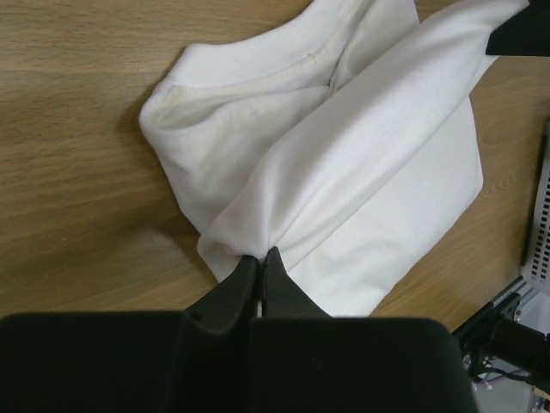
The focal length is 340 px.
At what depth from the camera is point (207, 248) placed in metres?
0.153

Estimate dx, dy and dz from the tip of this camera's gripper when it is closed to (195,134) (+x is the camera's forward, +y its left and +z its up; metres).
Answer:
(0.016, 0.034, 0.056)

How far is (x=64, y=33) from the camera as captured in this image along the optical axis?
138mm

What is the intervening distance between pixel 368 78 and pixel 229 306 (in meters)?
0.149

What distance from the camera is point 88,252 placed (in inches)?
6.34

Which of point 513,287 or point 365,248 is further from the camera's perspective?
point 513,287

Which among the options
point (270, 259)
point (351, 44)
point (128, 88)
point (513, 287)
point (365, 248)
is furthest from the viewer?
point (513, 287)

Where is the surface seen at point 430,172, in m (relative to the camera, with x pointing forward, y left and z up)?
(0.280, -0.128, 0.032)

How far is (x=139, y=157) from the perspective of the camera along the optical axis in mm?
166

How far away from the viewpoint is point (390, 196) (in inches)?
10.17

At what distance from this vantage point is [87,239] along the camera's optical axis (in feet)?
0.523

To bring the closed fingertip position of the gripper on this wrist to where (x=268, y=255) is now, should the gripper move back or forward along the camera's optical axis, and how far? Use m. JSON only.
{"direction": "back", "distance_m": 0.019}

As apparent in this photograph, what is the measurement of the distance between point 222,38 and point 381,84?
3.44 inches

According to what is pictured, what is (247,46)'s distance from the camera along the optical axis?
0.183 meters

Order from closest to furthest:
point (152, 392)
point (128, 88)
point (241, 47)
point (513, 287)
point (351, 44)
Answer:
point (152, 392) → point (128, 88) → point (241, 47) → point (351, 44) → point (513, 287)

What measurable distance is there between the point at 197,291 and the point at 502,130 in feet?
1.362

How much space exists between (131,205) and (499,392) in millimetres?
765

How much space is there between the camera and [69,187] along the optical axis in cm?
15.1

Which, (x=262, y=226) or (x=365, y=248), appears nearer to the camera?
(x=262, y=226)

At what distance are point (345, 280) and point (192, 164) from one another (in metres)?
0.139

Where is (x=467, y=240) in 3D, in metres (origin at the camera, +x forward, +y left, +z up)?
(0.420, -0.240, -0.037)

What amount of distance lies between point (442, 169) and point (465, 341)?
1.020 feet

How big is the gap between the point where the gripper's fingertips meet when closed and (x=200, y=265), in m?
0.065

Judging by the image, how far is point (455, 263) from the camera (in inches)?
16.20

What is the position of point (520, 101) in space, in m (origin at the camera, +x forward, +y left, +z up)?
(0.426, -0.311, 0.139)

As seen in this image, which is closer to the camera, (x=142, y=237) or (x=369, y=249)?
(x=142, y=237)

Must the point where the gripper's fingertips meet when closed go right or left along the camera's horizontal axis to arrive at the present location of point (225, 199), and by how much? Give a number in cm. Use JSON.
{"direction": "left", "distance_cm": 2.1}
